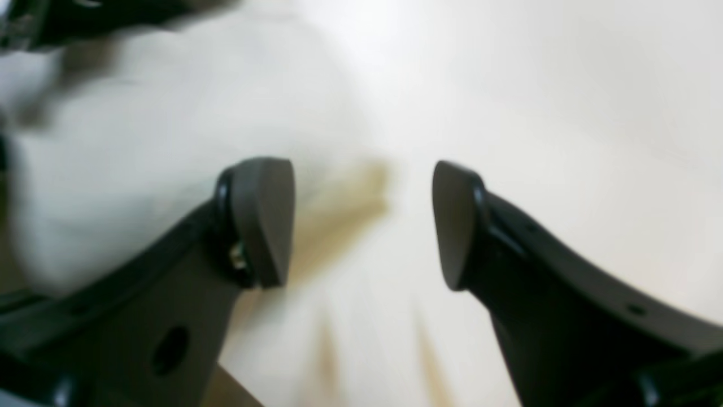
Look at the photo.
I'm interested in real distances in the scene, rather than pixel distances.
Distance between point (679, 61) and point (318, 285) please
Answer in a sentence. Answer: The direct distance between point (679, 61) and point (318, 285) works out to 11.7 in.
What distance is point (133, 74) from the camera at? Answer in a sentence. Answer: Seen from the camera, point (133, 74) lies at a depth of 8.6 in.
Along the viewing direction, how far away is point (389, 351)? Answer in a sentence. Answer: Point (389, 351) lies at roughly 8.9 in from the camera.
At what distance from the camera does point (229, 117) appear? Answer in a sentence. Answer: The distance from the camera to point (229, 117) is 8.7 in.
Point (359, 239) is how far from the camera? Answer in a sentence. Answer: The camera is separated from point (359, 239) by 8.8 in.
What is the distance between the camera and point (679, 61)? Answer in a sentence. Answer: The range from the camera to point (679, 61) is 8.3 in.
